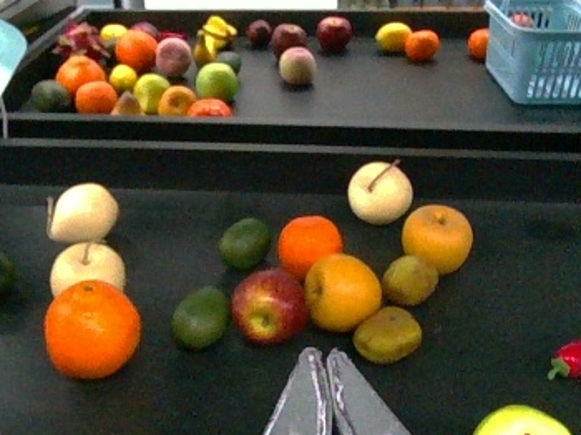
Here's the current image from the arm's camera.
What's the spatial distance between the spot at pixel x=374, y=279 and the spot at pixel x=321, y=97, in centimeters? Around 74 centimeters.
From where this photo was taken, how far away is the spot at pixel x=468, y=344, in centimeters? Around 73 centimeters.
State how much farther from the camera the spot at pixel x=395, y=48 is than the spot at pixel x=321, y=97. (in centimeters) Around 29 centimeters.
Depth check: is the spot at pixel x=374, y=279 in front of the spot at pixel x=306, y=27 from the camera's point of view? Yes.
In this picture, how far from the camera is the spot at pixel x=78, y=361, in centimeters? Around 63 centimeters.
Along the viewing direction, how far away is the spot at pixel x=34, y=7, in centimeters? Around 152 centimeters.
